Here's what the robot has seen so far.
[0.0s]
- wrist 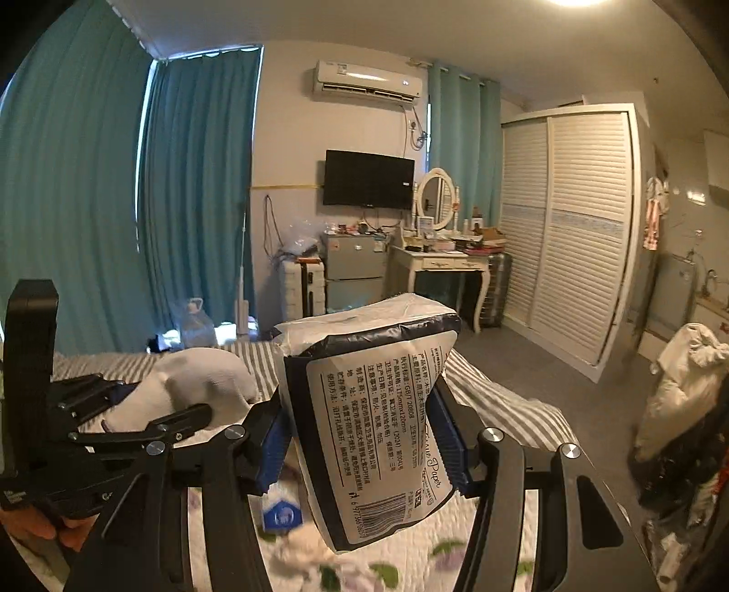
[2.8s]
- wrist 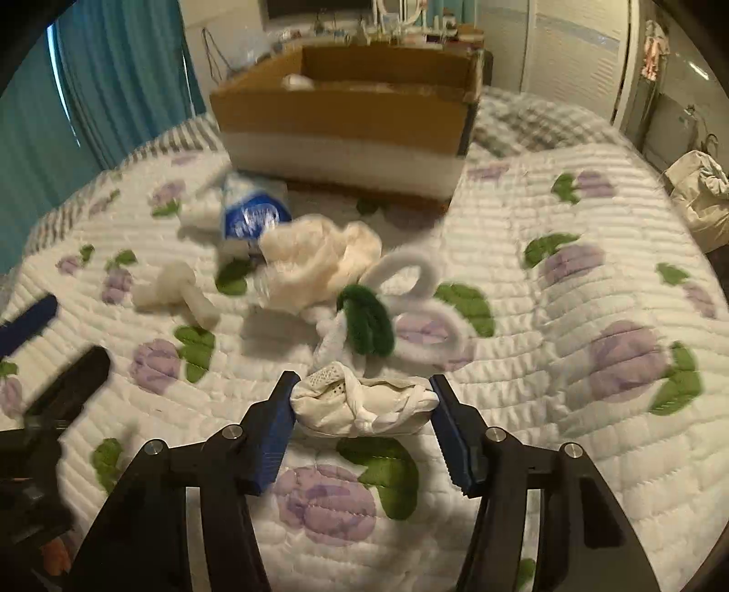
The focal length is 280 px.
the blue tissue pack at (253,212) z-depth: 0.18m
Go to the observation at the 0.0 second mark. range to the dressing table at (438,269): 2.05m
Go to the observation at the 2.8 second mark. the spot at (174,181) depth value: 0.25m
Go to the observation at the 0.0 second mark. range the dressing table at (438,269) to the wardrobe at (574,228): 1.18m
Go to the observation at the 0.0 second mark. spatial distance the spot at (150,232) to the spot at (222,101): 1.17m
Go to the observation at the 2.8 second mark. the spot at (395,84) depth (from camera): 0.27m
